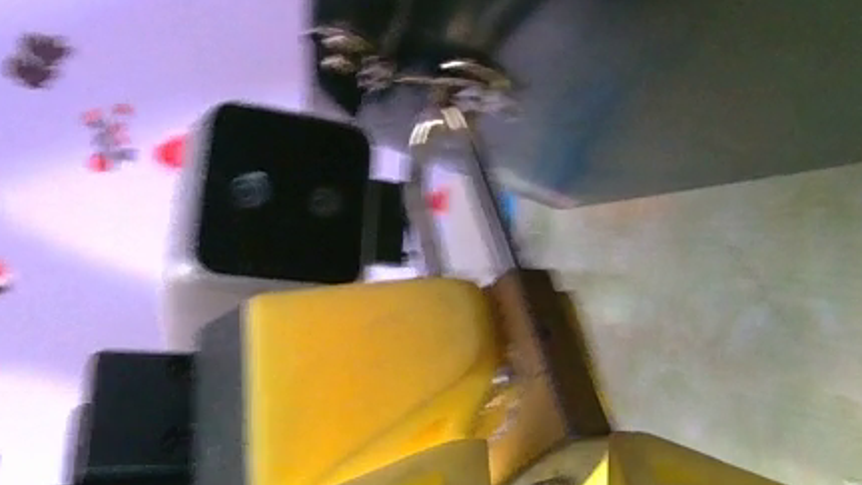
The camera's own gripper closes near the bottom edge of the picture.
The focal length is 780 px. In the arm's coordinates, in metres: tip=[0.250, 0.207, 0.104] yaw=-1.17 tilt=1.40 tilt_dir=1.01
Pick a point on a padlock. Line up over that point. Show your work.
Padlock: pixel (549, 432)
Where the gripper would land: (549, 473)
Offset right in the picture ≈ 0.005 m
Offset up in the picture ≈ 0.003 m
Picture right, in the arm's axes = (cos(yaw), sin(yaw)) = (cos(-1.17), sin(-1.17)) = (0.390, -0.921)
Picture up, in the arm's axes = (-sin(yaw), cos(yaw)) = (0.921, 0.390)
Move = offset right × picture right + offset up × picture up = 0.005 × (0.390, -0.921) + 0.003 × (0.921, 0.390) = (0.005, -0.003) m
New position = tip + move = (0.250, 0.207) + (0.005, -0.003) = (0.255, 0.204) m
Length of the move = √(0.005² + (-0.003)²) = 0.006 m
Lined up to begin with (within 0.02 m)? 0.006 < 0.02, so yes
